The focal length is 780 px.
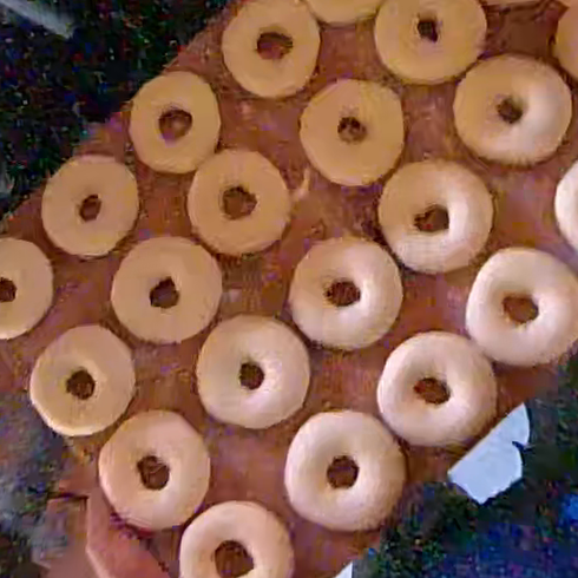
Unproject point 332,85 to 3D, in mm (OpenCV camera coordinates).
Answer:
(38, -180, 683)

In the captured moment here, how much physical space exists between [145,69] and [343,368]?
32.1 centimetres

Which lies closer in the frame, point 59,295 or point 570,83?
point 570,83

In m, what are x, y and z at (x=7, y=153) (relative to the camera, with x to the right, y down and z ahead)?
(-0.247, -0.118, 0.665)

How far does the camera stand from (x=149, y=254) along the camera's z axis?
0.675 meters

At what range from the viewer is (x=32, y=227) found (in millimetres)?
684

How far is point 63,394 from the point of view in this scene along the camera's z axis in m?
0.681

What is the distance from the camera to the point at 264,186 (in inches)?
26.67

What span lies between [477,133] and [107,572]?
47.0 cm

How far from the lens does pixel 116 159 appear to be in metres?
0.699

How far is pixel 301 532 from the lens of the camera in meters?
0.637

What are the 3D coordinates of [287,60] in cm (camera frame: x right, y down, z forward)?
(-0.1, -20.6, 69.2)

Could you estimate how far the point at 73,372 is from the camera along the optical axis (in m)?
0.687

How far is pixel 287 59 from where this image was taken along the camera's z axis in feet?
2.269

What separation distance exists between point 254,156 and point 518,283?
24.6 cm

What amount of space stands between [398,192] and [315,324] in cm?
13.2

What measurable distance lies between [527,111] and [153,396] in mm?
389

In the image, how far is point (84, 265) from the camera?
70.2 centimetres

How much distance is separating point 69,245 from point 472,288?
35.3 cm
